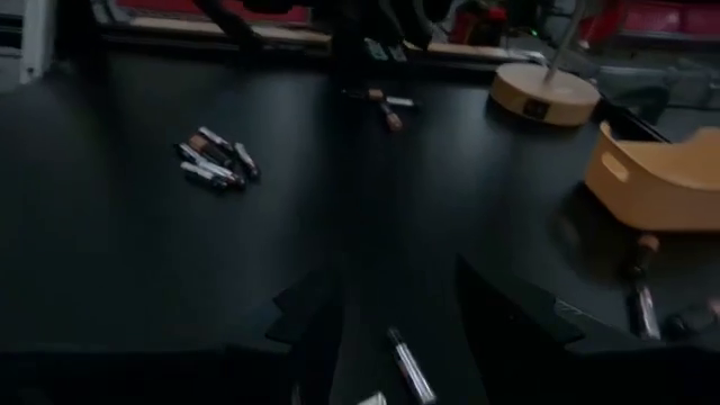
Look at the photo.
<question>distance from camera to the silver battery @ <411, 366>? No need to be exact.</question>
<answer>The silver battery @ <411, 366> appears at a camera distance of 20 centimetres.</answer>
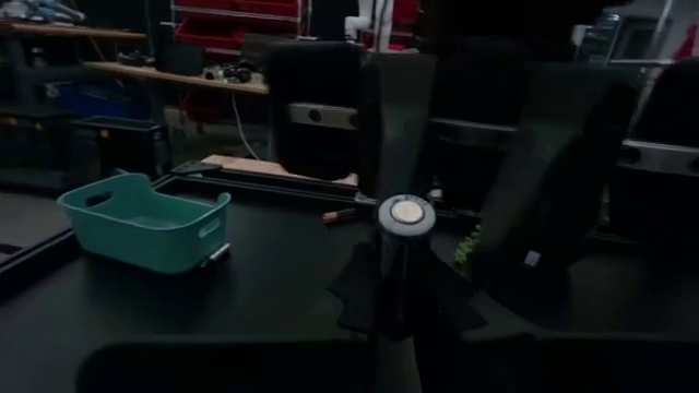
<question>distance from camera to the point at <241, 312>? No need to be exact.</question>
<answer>The point at <241, 312> appears at a camera distance of 31 centimetres.</answer>
